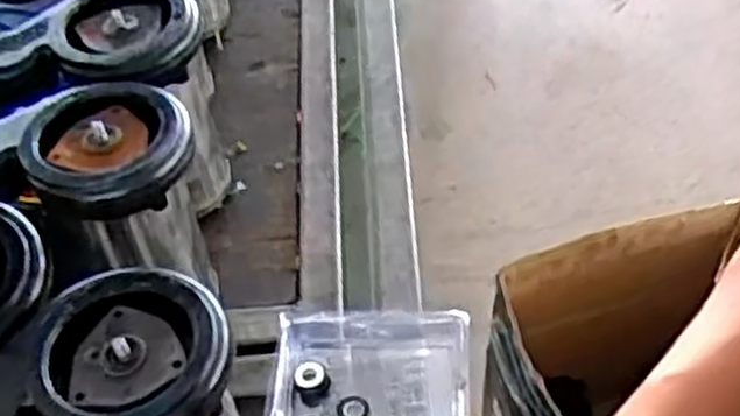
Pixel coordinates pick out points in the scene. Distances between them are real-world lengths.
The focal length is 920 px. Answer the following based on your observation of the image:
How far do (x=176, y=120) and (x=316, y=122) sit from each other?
0.794 feet

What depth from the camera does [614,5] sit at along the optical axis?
2.277 metres

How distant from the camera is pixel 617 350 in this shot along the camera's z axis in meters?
1.366

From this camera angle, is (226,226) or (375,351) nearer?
(375,351)

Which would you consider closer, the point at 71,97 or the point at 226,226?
the point at 71,97

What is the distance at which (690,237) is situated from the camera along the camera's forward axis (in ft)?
3.993

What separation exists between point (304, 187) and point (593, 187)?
44.38 inches

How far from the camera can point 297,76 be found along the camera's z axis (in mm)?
941

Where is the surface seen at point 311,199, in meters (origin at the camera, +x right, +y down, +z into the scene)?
(-0.053, -0.006, 0.852)

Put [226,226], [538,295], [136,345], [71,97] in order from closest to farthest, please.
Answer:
[136,345] < [71,97] < [226,226] < [538,295]

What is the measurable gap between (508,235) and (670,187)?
13.87 inches

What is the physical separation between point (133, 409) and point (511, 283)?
778 millimetres

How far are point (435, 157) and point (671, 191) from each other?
19.08 inches

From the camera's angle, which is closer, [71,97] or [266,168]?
[71,97]

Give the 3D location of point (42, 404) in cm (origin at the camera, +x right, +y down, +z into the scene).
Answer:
(-18.0, 10.9, 50.3)

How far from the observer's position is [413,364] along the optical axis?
708 mm

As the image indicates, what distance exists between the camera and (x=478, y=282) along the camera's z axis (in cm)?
167.0

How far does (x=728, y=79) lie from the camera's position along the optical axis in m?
2.094

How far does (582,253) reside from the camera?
1.209 metres

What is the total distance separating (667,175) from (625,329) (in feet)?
2.076

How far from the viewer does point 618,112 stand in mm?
2020

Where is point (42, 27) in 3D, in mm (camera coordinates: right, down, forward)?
(-254, -138, 740)

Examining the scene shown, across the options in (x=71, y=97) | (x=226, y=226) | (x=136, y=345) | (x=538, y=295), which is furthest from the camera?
(x=538, y=295)
